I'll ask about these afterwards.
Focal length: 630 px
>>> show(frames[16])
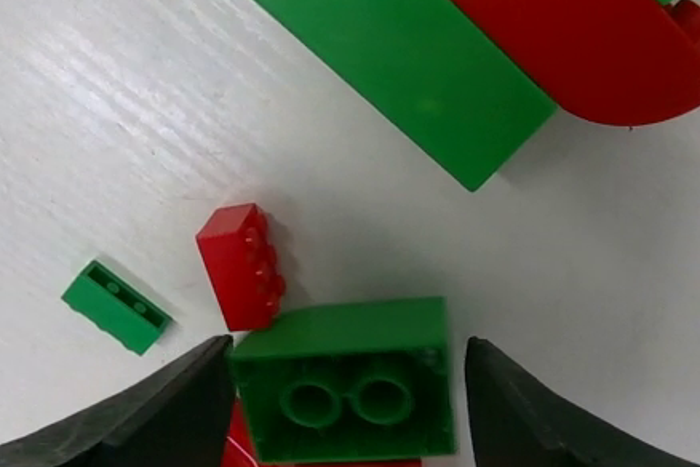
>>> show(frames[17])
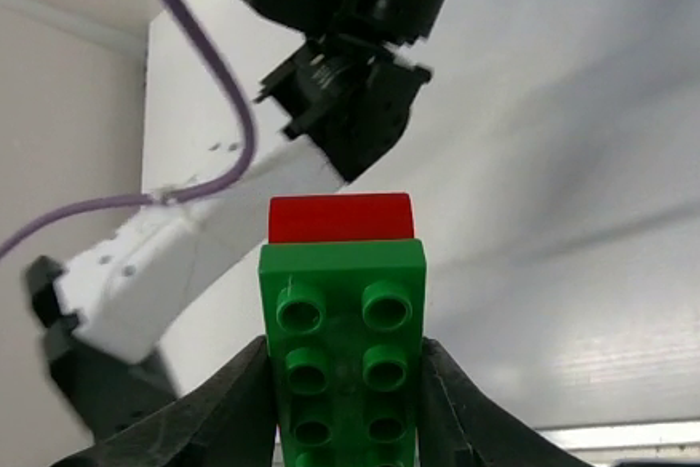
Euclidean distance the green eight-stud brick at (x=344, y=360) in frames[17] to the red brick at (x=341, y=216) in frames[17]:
3cm
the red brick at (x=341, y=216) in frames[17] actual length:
3cm
